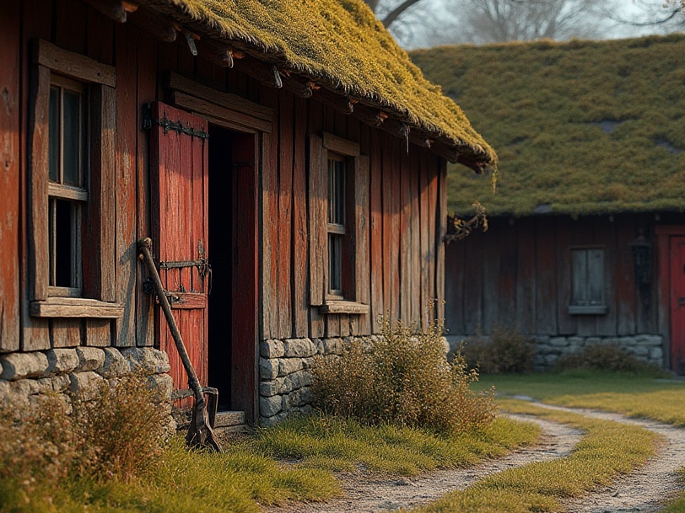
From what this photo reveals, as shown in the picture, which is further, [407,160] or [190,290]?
[407,160]

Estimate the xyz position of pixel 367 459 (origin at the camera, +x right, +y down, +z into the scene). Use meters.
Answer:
(0.21, 1.69, 9.07)

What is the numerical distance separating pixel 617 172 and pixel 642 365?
3.79 m

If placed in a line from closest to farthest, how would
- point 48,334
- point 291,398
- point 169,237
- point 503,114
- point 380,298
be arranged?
1. point 48,334
2. point 169,237
3. point 291,398
4. point 380,298
5. point 503,114

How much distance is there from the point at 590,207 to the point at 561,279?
1.80 m

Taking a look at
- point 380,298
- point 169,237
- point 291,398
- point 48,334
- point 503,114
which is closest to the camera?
point 48,334

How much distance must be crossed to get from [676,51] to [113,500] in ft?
69.1

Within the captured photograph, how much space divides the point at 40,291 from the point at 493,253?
16.0 metres

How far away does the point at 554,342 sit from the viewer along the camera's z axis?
21515mm

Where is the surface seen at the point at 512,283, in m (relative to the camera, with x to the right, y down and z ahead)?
(3.43, 0.54, 21.91)

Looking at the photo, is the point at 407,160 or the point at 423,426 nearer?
the point at 423,426

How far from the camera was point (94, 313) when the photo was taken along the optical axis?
24.9 ft

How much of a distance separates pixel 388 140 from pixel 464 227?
8003 mm

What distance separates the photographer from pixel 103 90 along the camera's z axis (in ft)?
25.8

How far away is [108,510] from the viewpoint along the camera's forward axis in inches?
249

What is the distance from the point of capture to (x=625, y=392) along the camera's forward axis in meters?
17.3

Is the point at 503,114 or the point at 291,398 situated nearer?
the point at 291,398

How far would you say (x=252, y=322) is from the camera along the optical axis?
10.0 metres

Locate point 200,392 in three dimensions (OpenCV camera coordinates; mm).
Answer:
(-1106, 1064, 8536)

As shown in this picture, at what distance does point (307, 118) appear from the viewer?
36.1 feet

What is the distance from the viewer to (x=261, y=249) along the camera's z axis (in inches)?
397

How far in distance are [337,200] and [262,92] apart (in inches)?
81.7

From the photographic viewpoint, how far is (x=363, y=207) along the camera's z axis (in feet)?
39.8
